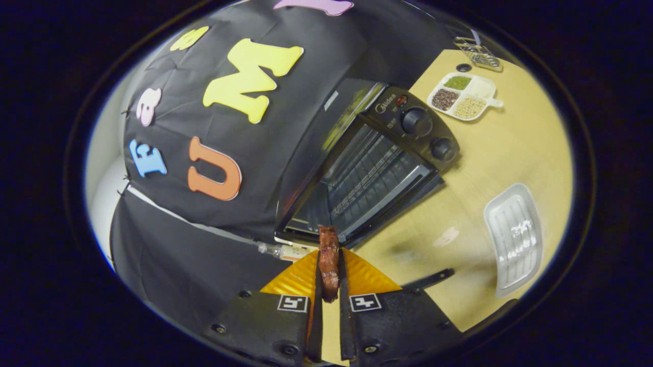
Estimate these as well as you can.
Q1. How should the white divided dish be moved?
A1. Keep it level so nothing spills

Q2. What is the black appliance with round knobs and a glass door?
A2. A toaster oven

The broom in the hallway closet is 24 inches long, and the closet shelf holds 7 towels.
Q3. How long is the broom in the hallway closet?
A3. The broom is 24 inches long.

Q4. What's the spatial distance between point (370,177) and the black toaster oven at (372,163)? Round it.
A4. Close to 4 cm.

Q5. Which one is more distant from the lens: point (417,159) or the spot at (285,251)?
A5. Farther: the spot at (285,251)

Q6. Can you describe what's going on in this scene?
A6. A gripper with orange fingers is holding a reddish-brown item in front of a black countertop appliance on a light yellowish table. A divided white dish with small grains or beans and a pale, translucent tray are also on the table. Colourful letters are stuck to the black cloth behind.

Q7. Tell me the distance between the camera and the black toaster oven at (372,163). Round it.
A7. It's roughly 37 cm from the lens.

